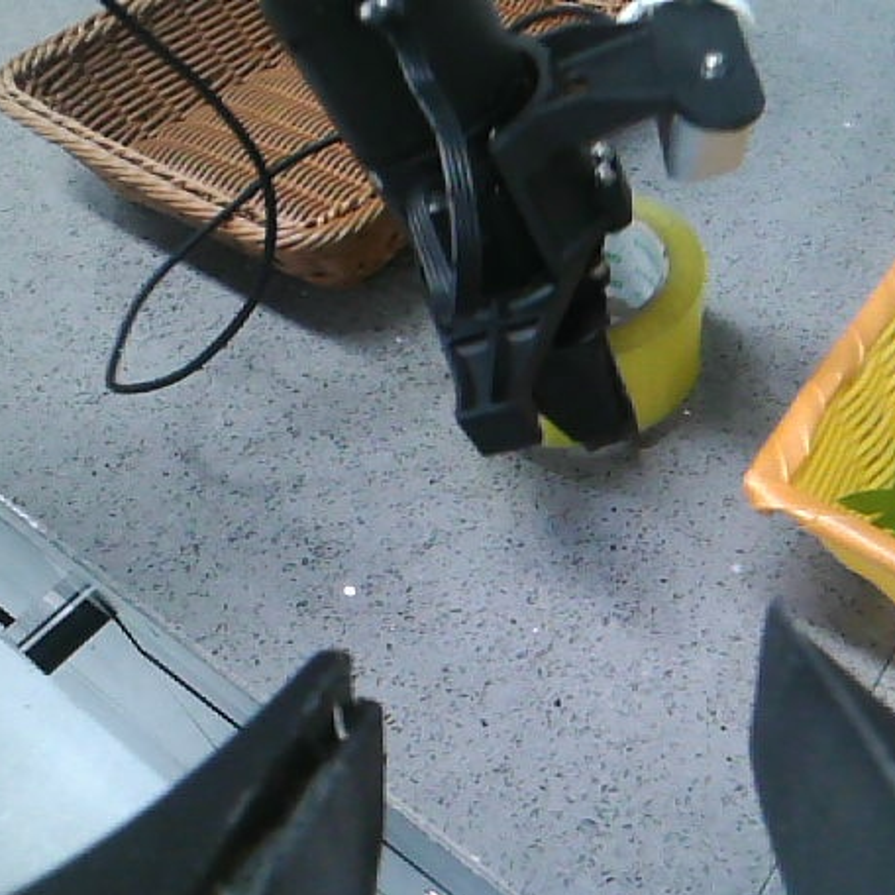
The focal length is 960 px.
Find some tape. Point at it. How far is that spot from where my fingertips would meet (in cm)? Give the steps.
Where the fingertips would meet: pixel (566, 713), depth: about 11.7 cm
Tape: pixel (654, 256), depth: about 38.7 cm
Ahead = object depth - fingertip depth = 38.7 - 11.7 = 27.0 cm
Right of the fingertips: about 4.2 cm
Down from the fingertips: about -10.9 cm
Straight-line distance = sqrt(ahead^2 + right^2 + down^2) = sqrt(27.0^2 + 4.2^2 + (-10.9)^2) = 29.4 cm
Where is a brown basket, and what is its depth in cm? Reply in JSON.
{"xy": [87, 89], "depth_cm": 52.4}
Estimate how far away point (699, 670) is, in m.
0.341
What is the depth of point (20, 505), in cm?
40.1
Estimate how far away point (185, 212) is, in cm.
42.4
